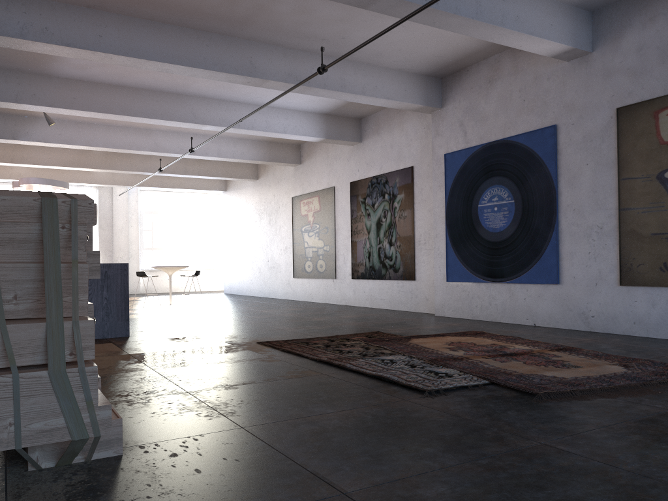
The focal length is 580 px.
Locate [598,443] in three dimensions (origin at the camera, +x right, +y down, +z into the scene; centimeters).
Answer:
(115, 87, 277)

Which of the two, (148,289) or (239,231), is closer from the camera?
(239,231)

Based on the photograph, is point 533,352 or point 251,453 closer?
point 251,453

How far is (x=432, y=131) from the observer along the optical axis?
9.83 m

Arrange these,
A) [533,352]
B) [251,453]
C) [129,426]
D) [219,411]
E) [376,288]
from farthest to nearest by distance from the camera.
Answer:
1. [376,288]
2. [533,352]
3. [219,411]
4. [129,426]
5. [251,453]

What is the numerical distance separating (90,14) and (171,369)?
14.9 feet

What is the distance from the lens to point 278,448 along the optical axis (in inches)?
110

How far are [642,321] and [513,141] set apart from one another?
3101 millimetres

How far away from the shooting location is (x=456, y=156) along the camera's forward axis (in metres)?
9.32

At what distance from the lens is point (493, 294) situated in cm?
866

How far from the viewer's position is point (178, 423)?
3.27 m

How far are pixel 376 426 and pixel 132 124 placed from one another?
11089 millimetres

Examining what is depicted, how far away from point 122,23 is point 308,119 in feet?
16.1

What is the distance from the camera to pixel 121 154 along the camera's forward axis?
49.7ft

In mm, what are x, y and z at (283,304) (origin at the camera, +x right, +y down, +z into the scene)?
(-1726, 961, 13276)

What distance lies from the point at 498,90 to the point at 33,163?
11436 millimetres

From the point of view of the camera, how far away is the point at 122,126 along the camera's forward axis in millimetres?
12458

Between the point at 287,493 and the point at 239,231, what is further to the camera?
the point at 239,231

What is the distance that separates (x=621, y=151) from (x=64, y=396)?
648 centimetres

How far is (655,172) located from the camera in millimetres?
6477

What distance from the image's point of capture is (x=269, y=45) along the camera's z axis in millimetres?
8016

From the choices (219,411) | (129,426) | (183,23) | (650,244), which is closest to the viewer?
(129,426)

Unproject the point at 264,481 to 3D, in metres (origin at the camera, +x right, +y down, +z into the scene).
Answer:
(-0.38, 0.89, 2.36)
